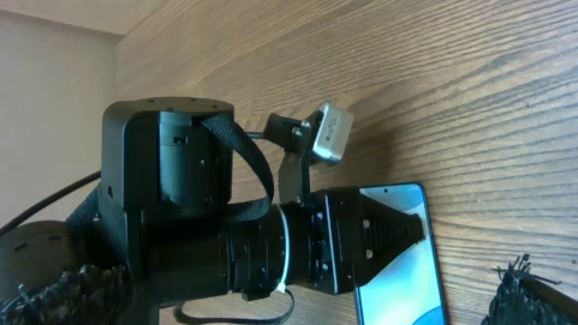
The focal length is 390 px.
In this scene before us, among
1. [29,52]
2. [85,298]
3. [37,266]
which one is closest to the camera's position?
[85,298]

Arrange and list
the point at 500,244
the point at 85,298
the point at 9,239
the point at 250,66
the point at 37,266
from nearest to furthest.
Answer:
the point at 85,298 → the point at 37,266 → the point at 9,239 → the point at 500,244 → the point at 250,66

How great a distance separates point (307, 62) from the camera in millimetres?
432

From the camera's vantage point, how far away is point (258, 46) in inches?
19.59

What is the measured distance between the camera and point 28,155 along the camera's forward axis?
816mm

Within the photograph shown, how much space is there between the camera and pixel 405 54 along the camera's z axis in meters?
0.336

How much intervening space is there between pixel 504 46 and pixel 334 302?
0.292 meters

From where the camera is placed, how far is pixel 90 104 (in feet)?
2.941

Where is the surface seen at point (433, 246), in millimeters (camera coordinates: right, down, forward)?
(119, 69, 318)

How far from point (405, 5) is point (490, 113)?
0.125 m

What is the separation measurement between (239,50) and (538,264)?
42.4 cm

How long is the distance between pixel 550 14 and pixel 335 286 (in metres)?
0.231

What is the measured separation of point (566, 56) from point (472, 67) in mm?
63

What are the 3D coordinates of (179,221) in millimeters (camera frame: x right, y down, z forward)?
(-63, 34, 233)

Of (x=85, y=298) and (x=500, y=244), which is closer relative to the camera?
(x=85, y=298)

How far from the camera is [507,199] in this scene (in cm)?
27.7

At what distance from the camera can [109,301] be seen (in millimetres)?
96

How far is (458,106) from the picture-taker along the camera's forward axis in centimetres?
30.2

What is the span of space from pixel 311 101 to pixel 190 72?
29.3 cm

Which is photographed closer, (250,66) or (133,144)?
(133,144)

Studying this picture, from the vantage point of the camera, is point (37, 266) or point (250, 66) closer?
point (37, 266)

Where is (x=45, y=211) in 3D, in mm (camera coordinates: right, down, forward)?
(-484, 97, 802)

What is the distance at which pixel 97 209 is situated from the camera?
24.0cm
